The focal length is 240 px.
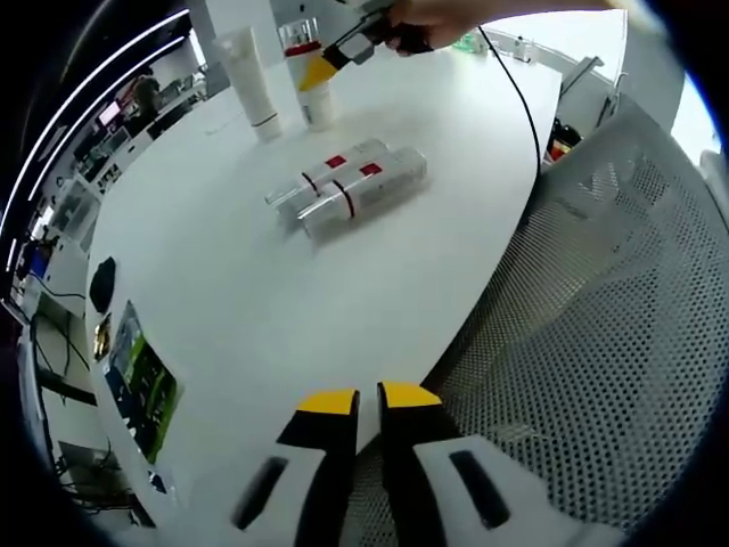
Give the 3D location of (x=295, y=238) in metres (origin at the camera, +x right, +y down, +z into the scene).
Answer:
(-0.062, -0.030, 0.198)

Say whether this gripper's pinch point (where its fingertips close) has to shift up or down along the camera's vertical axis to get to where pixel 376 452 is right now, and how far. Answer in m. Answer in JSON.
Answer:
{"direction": "down", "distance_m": 0.059}

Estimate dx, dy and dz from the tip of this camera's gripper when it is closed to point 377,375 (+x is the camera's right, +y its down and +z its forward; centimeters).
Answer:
(0.8, 1.3, 1.7)

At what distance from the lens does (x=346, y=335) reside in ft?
0.51

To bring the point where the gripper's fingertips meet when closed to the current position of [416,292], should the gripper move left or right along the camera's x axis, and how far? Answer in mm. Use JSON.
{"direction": "right", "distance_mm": 36}

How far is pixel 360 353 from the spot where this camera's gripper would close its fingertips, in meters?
0.02

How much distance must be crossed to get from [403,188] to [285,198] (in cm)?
10.7

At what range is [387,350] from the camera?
148 millimetres

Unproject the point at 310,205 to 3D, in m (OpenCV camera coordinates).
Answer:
(-0.047, -0.055, 0.184)

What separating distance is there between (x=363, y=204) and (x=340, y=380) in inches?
5.27

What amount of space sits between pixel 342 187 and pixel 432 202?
0.264 feet

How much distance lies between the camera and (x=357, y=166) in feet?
0.62

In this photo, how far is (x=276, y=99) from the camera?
1.343 feet

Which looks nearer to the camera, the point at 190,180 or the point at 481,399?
the point at 481,399

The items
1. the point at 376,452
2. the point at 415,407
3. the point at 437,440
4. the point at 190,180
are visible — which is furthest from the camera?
the point at 190,180

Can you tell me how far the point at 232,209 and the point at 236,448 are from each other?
0.767 feet

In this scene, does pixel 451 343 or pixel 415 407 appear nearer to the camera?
pixel 415 407

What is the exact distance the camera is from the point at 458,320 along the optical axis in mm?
151

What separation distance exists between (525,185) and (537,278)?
0.12 m

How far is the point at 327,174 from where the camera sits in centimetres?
19.0

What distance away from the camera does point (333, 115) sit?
28.5 cm

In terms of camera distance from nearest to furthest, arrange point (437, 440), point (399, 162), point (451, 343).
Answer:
1. point (437, 440)
2. point (451, 343)
3. point (399, 162)

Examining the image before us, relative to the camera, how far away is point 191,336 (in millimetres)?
164

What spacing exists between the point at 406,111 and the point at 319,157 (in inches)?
6.48

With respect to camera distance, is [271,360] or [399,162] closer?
[271,360]

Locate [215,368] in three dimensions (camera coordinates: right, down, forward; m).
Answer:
(-0.119, 0.073, 0.150)

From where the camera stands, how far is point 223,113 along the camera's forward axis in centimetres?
45.3
